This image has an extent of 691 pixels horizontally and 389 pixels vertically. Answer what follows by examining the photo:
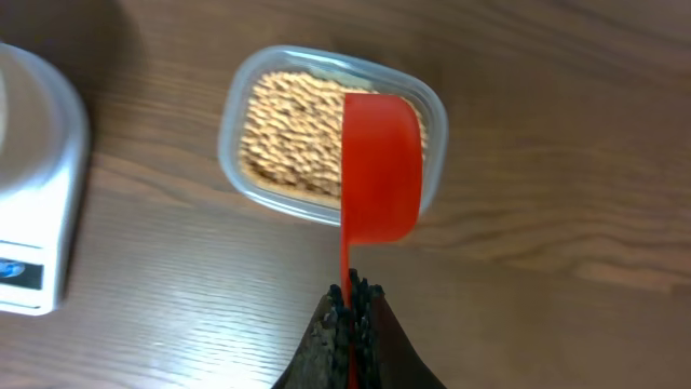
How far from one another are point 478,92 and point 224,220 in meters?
0.267

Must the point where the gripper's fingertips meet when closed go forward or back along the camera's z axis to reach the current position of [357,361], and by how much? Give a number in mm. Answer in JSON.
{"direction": "back", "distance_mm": 30}

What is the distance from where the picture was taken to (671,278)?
1.113 ft

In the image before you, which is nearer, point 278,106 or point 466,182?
point 278,106

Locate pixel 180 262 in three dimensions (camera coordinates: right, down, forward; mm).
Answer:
(-148, 63, 319)

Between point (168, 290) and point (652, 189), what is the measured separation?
0.471 meters

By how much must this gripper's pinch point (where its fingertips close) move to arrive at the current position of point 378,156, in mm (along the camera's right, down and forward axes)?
(12, -46, 17)

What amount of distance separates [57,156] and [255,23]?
7.93 inches

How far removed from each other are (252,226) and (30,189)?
178mm

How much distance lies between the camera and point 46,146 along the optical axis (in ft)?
0.882

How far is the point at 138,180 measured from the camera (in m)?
0.317

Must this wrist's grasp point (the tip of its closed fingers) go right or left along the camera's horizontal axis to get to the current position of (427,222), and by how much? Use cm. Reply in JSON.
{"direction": "right", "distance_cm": 8.0}

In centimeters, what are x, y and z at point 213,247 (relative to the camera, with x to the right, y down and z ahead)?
(-11.8, 5.1, 32.1)

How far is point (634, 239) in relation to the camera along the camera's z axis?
0.338m

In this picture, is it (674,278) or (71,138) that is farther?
(674,278)

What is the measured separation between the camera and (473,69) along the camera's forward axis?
1.083 feet

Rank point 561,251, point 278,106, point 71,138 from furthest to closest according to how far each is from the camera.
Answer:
point 561,251
point 71,138
point 278,106

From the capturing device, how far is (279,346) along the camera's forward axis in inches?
12.74

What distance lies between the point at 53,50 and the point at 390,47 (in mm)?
306

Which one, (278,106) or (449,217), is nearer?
(278,106)

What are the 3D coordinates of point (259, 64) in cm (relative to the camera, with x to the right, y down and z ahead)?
(-5.9, -9.2, 25.0)

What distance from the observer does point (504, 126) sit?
13.05 inches

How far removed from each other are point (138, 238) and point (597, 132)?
0.444 meters

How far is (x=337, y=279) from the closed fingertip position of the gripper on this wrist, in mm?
235

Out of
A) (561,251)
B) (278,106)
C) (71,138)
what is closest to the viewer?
(278,106)

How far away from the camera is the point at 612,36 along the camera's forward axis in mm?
336

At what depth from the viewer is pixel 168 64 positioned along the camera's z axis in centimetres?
31.8
